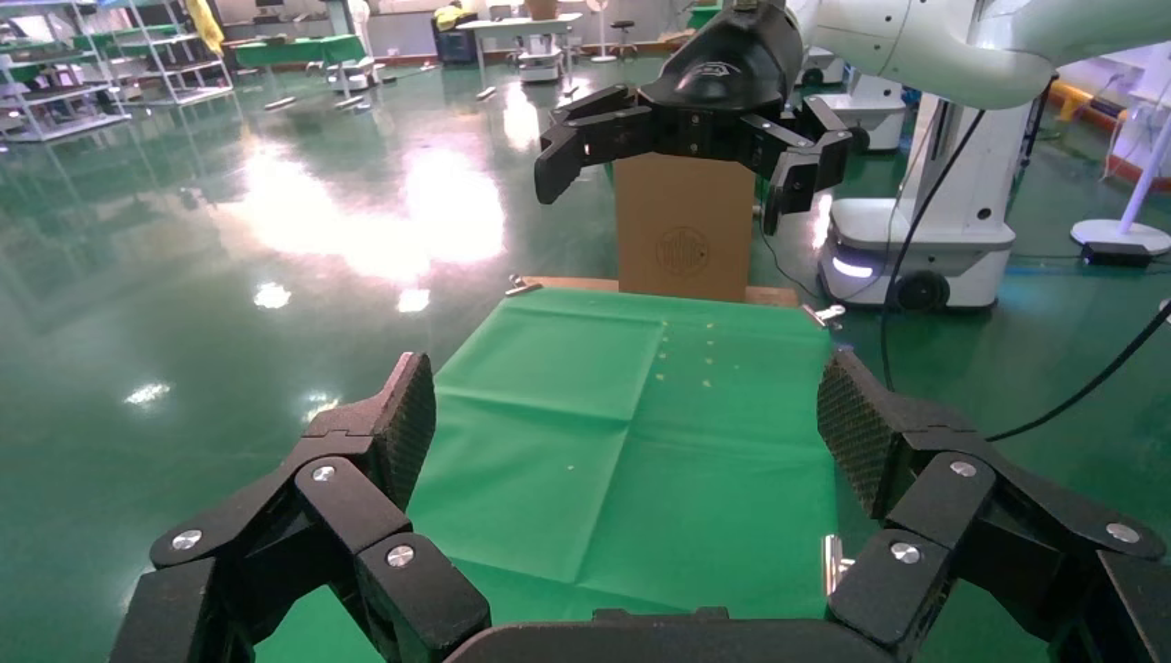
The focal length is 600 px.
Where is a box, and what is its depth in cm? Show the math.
Position in the image: (685, 199)
Edges: (618, 221), (752, 232)
Size in pixels = √((752 - 618)² + (232 - 221)²) = 134 px
True size ≈ 36.4 cm
Distance from the camera = focal length · true size / size in pixels = 600 · 36.4 / 134 = 163.0 cm
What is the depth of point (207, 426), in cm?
183.0
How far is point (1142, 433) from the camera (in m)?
1.521
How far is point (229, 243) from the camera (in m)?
2.871
